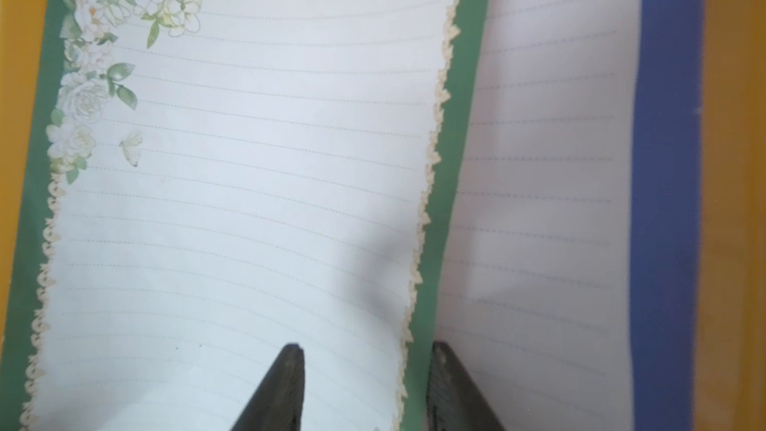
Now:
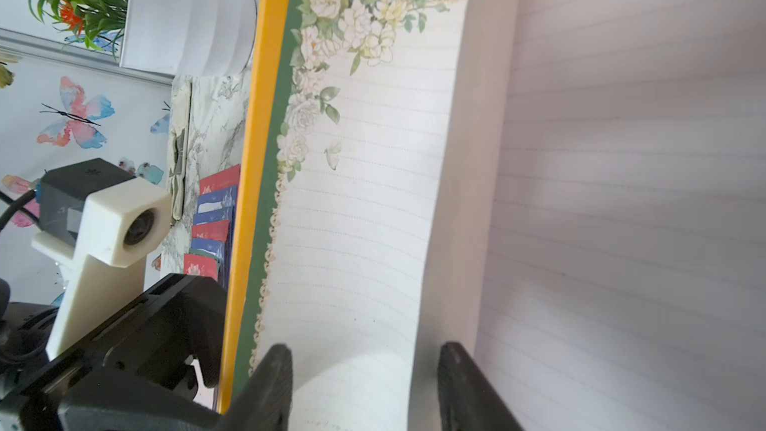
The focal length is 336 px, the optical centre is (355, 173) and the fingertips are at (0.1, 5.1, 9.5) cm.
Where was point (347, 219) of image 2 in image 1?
[159, 226]
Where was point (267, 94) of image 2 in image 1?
[26, 74]
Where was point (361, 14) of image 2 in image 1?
out of view
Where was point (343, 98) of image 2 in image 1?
[139, 77]
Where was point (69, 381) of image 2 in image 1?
out of view
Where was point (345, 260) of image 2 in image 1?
[160, 277]
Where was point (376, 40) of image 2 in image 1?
[178, 6]
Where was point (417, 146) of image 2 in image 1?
[243, 134]
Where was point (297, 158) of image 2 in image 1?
[80, 153]
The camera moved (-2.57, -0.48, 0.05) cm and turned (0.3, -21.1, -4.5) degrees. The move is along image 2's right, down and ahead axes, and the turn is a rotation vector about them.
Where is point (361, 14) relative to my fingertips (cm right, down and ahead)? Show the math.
Same point in image 1: out of view, so can't triangulate
Depth ≈ 15.6 cm
Right of the camera ≈ 0.3 cm
Down from the camera ≈ -6.9 cm
Offset = (right, down, depth) − fingertips = (0.3, -6.9, 15.6) − (0.1, 5.1, 9.5) = (0.2, -12.0, 6.1) cm
Between the fingers? no
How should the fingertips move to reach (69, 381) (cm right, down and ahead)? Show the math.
Same point in image 1: out of view, so can't triangulate
Depth ≈ 14.4 cm
Right of the camera ≈ -12.3 cm
Down from the camera ≈ 8.3 cm
Offset = (right, down, depth) − fingertips = (-12.3, 8.3, 14.4) − (0.1, 5.1, 9.5) = (-12.4, 3.2, 4.9) cm
Between the fingers? no
